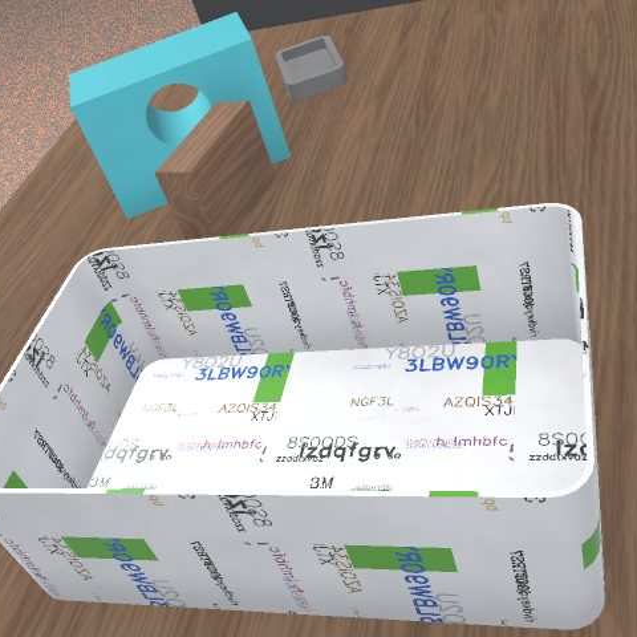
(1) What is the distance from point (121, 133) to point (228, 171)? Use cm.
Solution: 10.0 cm.
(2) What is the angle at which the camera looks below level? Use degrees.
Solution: 40 deg.
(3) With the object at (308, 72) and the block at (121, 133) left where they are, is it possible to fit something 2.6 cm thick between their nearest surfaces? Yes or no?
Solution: Yes.
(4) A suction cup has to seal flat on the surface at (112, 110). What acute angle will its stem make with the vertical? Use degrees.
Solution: 90 deg.
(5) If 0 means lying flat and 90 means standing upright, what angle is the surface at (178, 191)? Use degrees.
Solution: 90 deg.
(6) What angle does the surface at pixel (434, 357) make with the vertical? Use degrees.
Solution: 90 deg.
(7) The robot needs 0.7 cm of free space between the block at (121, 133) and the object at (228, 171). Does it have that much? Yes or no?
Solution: No.
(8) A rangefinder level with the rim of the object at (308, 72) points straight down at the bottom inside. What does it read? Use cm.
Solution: 1.0 cm.
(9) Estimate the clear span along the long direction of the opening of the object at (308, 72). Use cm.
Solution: 7.4 cm.
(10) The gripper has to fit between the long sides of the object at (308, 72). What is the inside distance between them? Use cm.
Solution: 4.5 cm.
